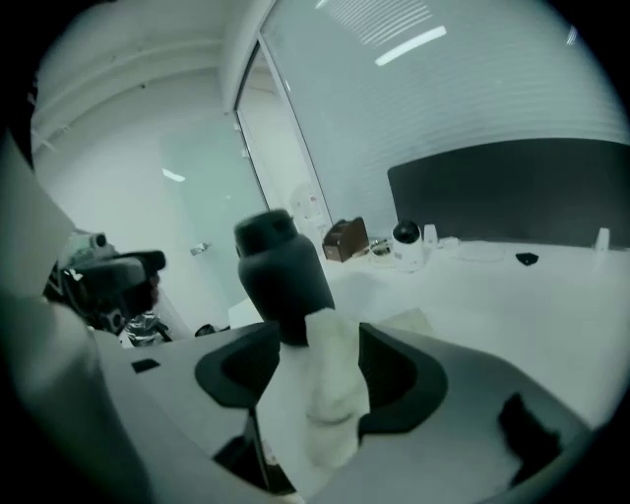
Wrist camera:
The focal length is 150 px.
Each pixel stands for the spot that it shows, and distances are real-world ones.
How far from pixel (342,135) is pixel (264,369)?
roughly 726 mm

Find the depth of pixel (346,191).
roughly 633 mm

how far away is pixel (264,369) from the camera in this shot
roughly 82 mm

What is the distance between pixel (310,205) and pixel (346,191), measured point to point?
roughly 1265 mm

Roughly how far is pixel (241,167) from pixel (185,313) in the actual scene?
roughly 1752 mm

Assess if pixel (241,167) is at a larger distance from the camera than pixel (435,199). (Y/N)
Y

